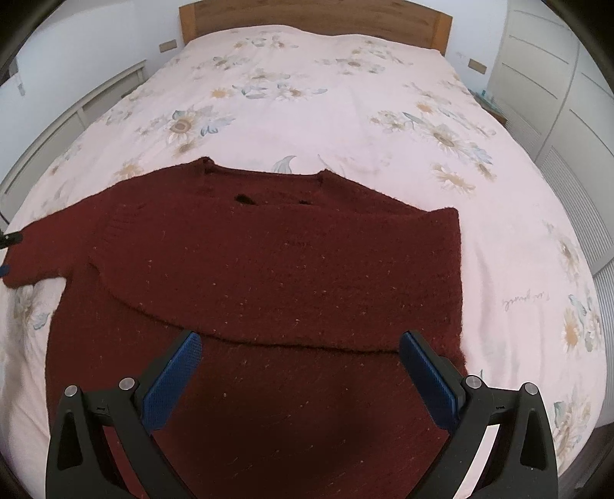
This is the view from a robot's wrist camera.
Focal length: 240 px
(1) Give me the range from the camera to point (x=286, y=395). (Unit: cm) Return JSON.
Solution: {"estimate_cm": 16.9}
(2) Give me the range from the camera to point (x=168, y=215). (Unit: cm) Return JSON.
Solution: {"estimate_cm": 25.6}
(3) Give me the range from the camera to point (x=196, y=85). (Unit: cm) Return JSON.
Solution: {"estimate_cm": 56.9}
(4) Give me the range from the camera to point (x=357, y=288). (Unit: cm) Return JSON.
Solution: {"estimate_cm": 21.5}
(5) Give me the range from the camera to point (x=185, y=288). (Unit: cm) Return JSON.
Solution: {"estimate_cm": 21.1}
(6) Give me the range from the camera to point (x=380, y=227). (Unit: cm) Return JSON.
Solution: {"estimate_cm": 25.0}
